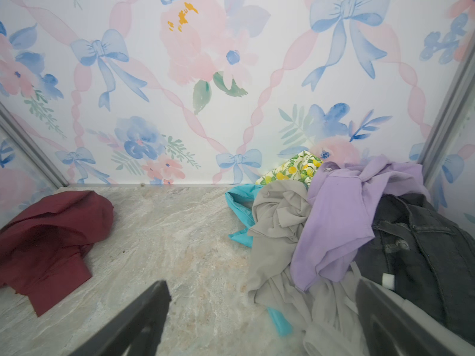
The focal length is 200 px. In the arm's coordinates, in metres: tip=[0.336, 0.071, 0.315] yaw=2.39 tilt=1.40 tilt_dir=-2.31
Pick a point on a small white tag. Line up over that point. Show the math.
Small white tag: at (388, 281)
Spot straight below the gripper: below the image
Offset right in the image ≈ 0.167 m
Offset up in the image ≈ 0.098 m
Image right, in the arm's axes = (cos(yaw), sin(yaw)) = (cos(2.39), sin(2.39)) = (-0.731, 0.683)
Image up, in the arm's axes = (-sin(yaw), cos(yaw)) = (-0.683, -0.731)
Move = offset right × image right + offset up × image up = 0.167 × (-0.731, 0.683) + 0.098 × (-0.683, -0.731) = (-0.189, 0.042) m
Target = tip + move = (0.336, 0.071) + (-0.189, 0.042) = (0.147, 0.113) m
Length of the move = √((-0.189)² + 0.042²) = 0.194 m
Lined up to begin with (within 0.02 m)? 0.194 ≥ 0.02, so no
